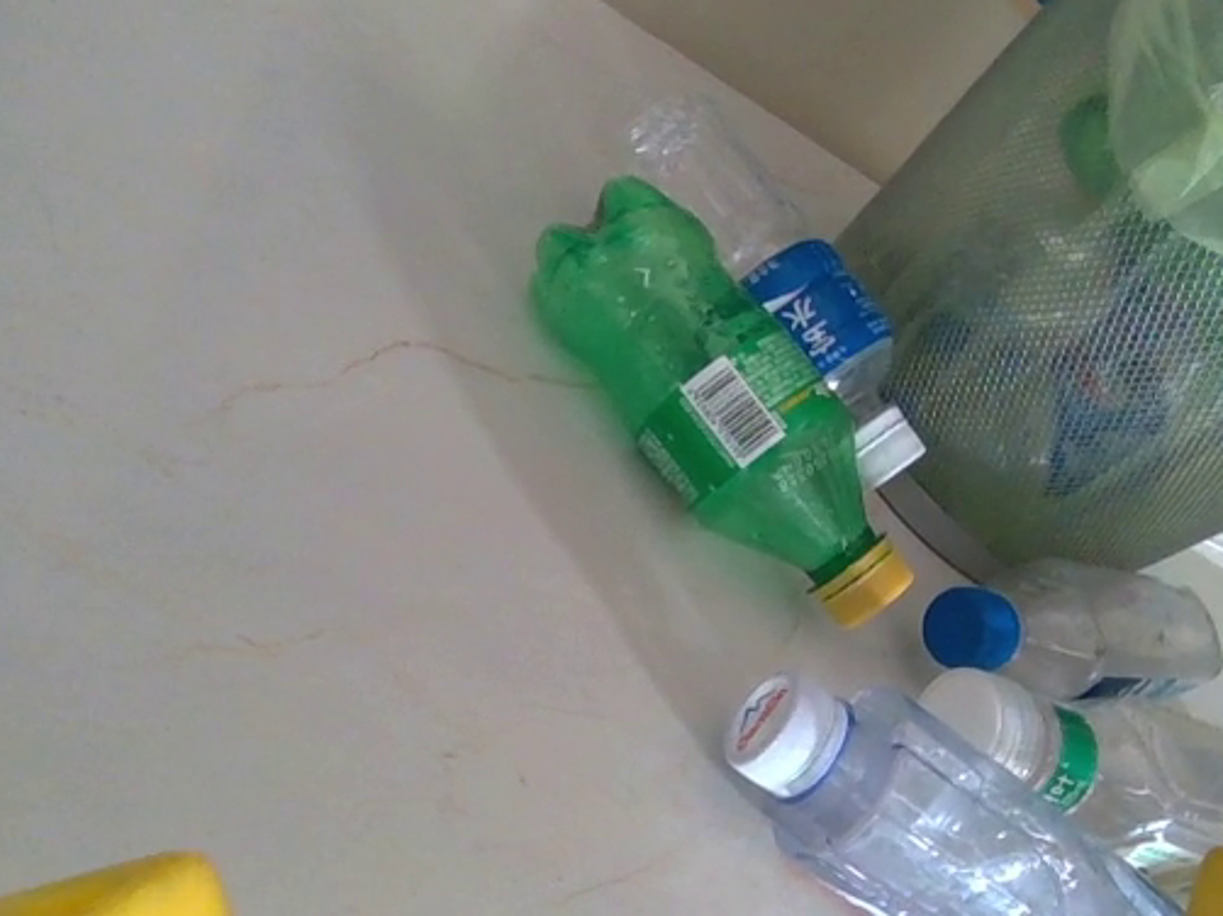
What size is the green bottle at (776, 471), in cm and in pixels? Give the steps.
Physical span ≈ 15.2 cm
Edge pixels: (589, 228), (881, 608)
Span in pixels = sqrt((881 - 589)^2 + (608 - 228)^2) = 479 px
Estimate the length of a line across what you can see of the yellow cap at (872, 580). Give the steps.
Physical span ≈ 2.9 cm
Edge pixels: (832, 612), (903, 557)
Span in pixels = sqrt((903 - 832)^2 + (612 - 557)^2) = 90 px
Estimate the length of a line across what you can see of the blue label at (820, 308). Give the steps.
Physical span ≈ 4.6 cm
Edge pixels: (779, 254), (857, 357)
Span in pixels = sqrt((857 - 779)^2 + (357 - 254)^2) = 129 px
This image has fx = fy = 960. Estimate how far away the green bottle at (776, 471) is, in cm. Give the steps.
Depth = focal length * physical span / span in pixels = 960 * 15.2 / 479 = 30.5 cm
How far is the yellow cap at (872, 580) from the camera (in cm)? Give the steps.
Depth = focal length * physical span / span in pixels = 960 * 2.9 / 90 = 30.9 cm
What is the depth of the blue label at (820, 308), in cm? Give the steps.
Depth = focal length * physical span / span in pixels = 960 * 4.6 / 129 = 34.2 cm
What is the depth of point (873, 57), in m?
0.56
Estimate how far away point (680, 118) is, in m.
0.35
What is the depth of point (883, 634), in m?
0.36
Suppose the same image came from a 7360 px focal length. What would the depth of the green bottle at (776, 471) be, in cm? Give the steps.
Depth = focal length * physical span / span in pixels = 7360 * 15.2 / 479 = 233.6 cm
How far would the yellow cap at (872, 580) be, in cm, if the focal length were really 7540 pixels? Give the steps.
Depth = focal length * physical span / span in pixels = 7540 * 2.9 / 90 = 243.0 cm
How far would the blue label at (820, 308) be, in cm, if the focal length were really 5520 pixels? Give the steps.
Depth = focal length * physical span / span in pixels = 5520 * 4.6 / 129 = 196.8 cm
